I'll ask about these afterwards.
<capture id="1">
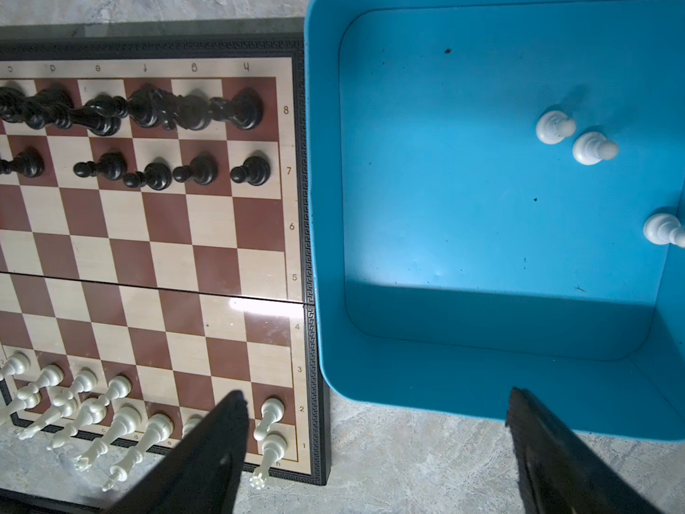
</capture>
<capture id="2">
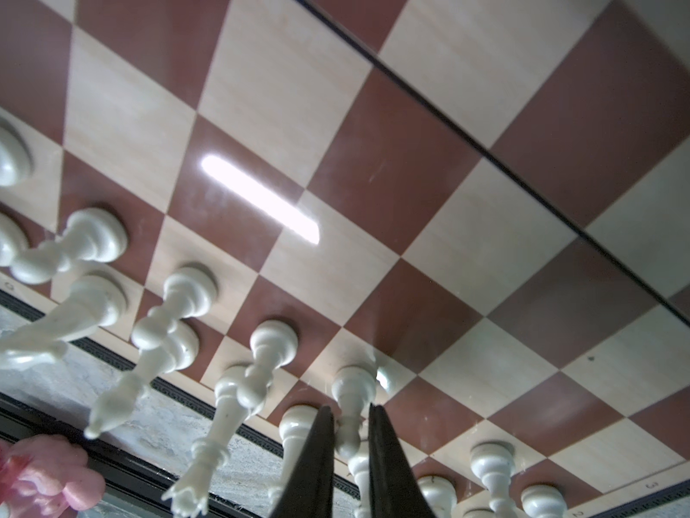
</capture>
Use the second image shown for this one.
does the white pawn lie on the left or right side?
left
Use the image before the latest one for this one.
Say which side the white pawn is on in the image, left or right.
right
